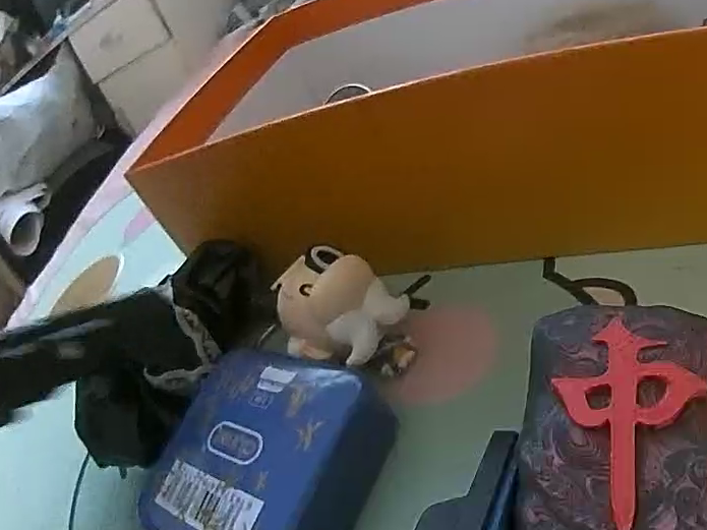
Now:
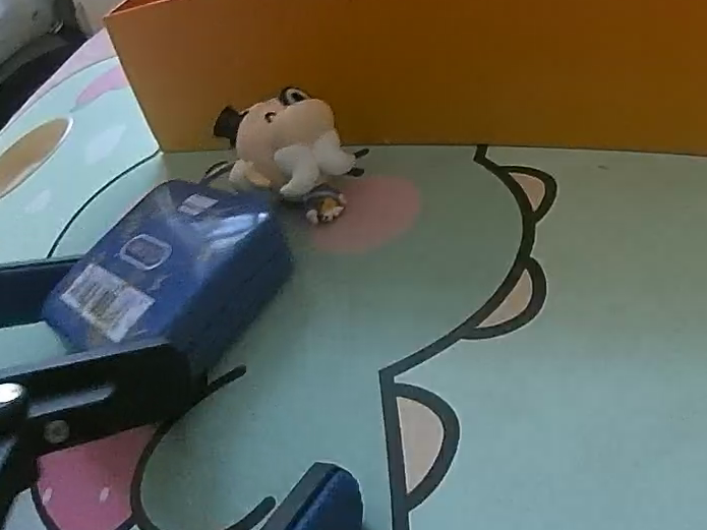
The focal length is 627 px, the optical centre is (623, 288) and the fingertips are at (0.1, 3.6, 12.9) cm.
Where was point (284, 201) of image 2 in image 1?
[356, 368]
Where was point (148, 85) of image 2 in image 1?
[184, 236]
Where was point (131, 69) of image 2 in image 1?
[163, 222]
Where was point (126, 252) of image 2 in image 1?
[213, 445]
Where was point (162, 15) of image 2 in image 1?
[179, 170]
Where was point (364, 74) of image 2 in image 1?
[409, 201]
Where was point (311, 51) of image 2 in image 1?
[347, 184]
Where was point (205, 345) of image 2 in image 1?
out of view
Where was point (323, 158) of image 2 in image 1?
[377, 312]
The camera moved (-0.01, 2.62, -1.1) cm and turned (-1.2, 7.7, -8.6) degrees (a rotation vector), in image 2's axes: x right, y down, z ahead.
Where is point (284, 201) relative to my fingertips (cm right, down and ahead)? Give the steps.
Match in image 1: (356, 368)
Lens distortion: too large to triangulate
Estimated depth ≈ 17.2 cm
Right of the camera ≈ -10.5 cm
Down from the camera ≈ -2.7 cm
Offset = (right, down, depth) - fingertips = (-10.5, -2.7, 17.2) - (0.1, 3.6, 12.9) = (-10.6, -6.3, 4.3) cm
Between the fingers? no
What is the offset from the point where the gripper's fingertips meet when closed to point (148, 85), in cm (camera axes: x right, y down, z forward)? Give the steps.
Match in image 1: (184, 236)
Lens distortion: too large to triangulate
Estimated depth ≈ 17.1 cm
Right of the camera ≈ -17.4 cm
Down from the camera ≈ -7.4 cm
Offset = (right, down, depth) - fingertips = (-17.4, -7.4, 17.1) - (0.1, 3.6, 12.9) = (-17.5, -11.0, 4.2) cm
Between the fingers? no
